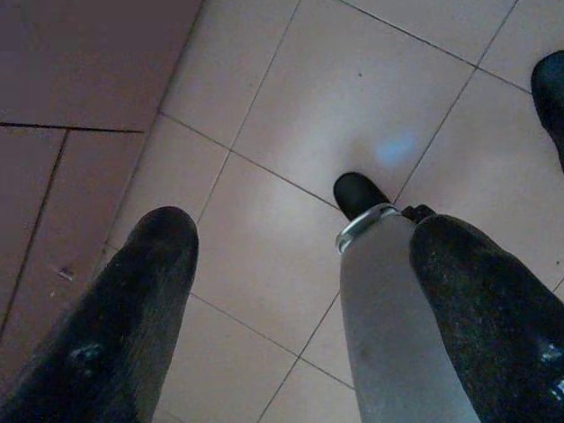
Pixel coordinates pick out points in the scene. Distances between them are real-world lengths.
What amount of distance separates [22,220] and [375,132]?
0.527m

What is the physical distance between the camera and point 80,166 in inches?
19.68

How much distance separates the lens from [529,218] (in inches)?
22.99

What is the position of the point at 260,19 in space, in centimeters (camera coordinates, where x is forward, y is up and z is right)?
(59.3, 31.8, -3.6)

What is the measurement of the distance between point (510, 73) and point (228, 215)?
20.64 inches

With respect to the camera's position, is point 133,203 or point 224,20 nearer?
point 224,20

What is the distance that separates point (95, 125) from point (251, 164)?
264 millimetres

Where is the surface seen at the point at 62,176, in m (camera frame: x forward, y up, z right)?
(0.478, 0.046, -0.293)

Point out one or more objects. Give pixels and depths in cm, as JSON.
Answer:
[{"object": "floor", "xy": [307, 101], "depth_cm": 61.4}]

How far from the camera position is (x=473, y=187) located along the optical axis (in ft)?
1.949

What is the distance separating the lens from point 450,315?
8.3 centimetres

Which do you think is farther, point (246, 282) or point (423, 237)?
point (246, 282)

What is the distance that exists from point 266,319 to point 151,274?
0.674 m

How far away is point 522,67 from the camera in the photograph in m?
0.547

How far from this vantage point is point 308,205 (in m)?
0.653

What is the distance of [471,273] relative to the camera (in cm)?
7.3

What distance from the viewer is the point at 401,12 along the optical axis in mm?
558

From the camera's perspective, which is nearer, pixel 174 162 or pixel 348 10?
pixel 348 10
